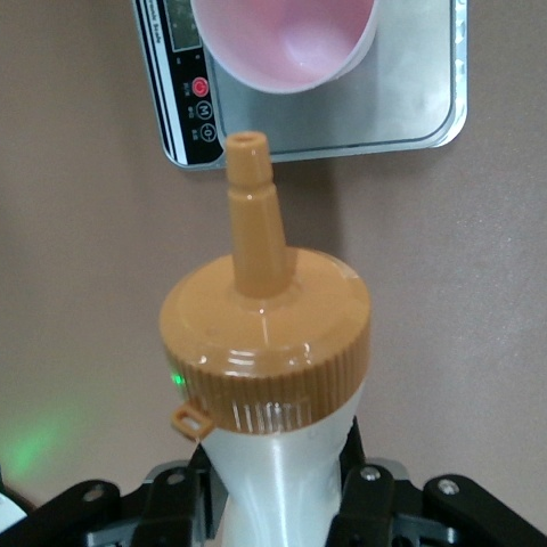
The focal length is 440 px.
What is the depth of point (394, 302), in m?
0.33
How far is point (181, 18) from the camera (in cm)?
27.6
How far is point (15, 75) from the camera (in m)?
0.34
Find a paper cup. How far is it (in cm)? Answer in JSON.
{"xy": [282, 46], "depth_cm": 25.0}
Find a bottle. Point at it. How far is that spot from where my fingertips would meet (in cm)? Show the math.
Where the fingertips would meet: at (284, 436), depth ≈ 16.4 cm
Bottle: at (263, 327), depth ≈ 9.6 cm
Ahead = object depth - fingertip depth = 9.6 - 16.4 = -6.8 cm
Right of the fingertips ≈ 0.0 cm
Down from the fingertips ≈ -4.8 cm
Distance = √(ahead² + right² + down²) = √((-6.8)² + 0.0² + (-4.8)²) = 8.3 cm
